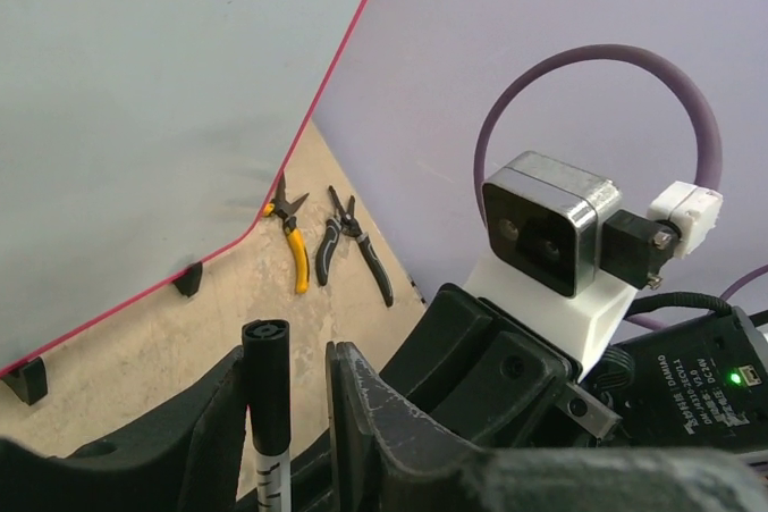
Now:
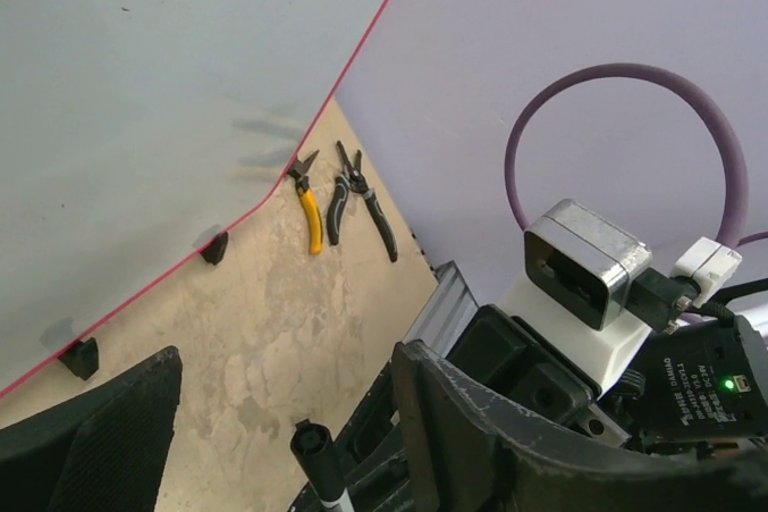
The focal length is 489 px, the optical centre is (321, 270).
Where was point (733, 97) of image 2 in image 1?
[726, 127]
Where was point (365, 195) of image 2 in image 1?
[358, 239]
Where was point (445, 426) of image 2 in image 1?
on the gripper
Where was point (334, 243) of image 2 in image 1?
[322, 284]
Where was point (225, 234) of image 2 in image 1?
[199, 265]
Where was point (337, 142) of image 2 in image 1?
[329, 187]
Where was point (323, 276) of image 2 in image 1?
[310, 316]
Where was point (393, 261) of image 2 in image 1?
[388, 306]
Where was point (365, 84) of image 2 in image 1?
[359, 134]
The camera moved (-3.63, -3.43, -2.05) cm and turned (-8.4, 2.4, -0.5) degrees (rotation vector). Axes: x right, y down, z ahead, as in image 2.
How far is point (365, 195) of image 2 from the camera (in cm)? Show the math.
In image 1: (358, 239)
Lens distortion: small
Corrected for the turn = (358, 239) rotated by (8.4, -2.4, 0.5) degrees = (339, 166)
Parallax in y = 166 − 195 = -29 px
Pixels from centre = 166 − 270 = -104 px
Depth = (focal length × move down − pixels from centre × move ahead) / parallax = (489 × (-3.43) − (-104) × (-2.05)) / (-29) = (-1677.27 − 213.2) / (-29) = -1890.47 / (-29) = 65.2 cm
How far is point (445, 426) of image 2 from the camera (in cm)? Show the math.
In image 1: it moves with the camera, so can't triangulate
Depth ≈ 9.0 cm
